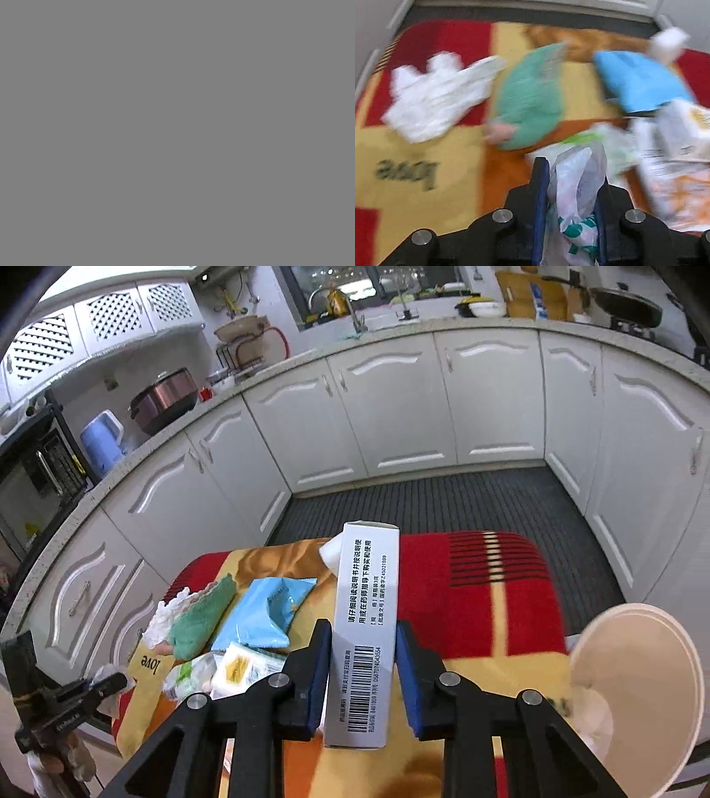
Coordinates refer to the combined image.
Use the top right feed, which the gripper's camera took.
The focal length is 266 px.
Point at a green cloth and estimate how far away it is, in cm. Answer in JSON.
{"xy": [532, 97], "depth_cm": 21.2}
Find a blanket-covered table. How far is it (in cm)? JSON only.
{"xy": [407, 175], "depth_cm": 18.4}
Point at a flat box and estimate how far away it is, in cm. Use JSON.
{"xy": [683, 197], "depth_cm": 18.3}
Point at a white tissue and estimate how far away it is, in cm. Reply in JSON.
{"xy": [442, 93], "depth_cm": 21.2}
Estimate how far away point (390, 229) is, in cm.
15.1
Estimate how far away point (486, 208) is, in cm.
18.6
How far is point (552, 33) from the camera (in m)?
0.35
